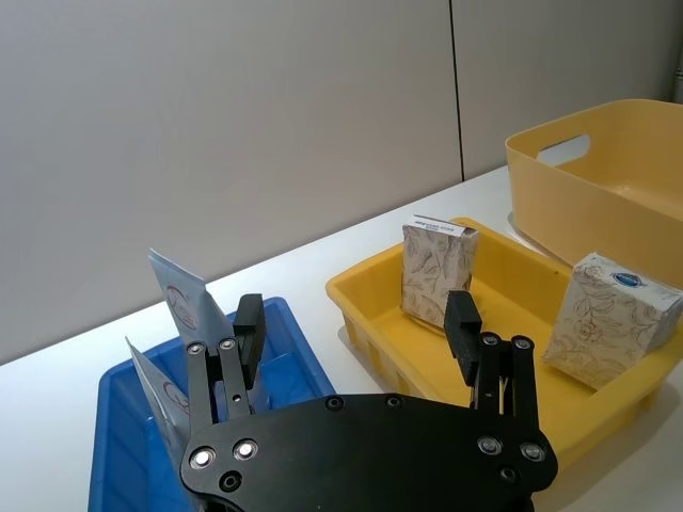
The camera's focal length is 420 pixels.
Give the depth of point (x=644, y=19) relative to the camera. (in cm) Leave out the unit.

68.6

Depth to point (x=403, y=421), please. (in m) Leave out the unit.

0.119

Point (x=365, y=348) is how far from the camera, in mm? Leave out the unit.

406

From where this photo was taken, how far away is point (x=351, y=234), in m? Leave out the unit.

0.625

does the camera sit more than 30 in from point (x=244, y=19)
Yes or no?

no

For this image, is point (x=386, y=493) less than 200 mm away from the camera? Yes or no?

yes

